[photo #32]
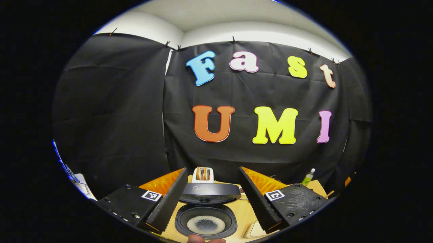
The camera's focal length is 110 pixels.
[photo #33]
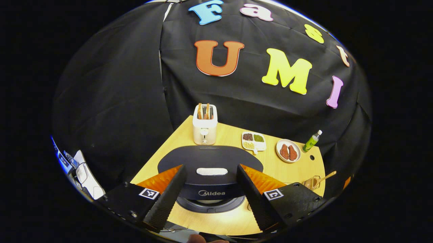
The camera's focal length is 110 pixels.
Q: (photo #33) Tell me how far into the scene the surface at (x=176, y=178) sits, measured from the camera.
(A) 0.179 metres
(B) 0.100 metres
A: (B)
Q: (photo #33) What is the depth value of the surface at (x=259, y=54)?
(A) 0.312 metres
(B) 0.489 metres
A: (B)
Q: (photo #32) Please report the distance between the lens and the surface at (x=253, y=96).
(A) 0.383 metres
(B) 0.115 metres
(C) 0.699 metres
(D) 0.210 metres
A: (C)
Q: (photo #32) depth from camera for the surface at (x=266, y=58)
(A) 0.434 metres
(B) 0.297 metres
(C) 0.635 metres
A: (C)
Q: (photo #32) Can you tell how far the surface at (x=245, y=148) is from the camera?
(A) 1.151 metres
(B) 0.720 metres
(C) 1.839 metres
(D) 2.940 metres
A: (B)
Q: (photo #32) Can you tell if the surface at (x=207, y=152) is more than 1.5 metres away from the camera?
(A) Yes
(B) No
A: (B)
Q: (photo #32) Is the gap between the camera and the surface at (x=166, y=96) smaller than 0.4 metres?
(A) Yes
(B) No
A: (B)
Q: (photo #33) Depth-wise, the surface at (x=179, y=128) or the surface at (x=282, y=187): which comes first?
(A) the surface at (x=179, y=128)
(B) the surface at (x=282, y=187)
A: (B)
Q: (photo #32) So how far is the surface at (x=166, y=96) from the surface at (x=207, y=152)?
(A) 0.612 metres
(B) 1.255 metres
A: (A)
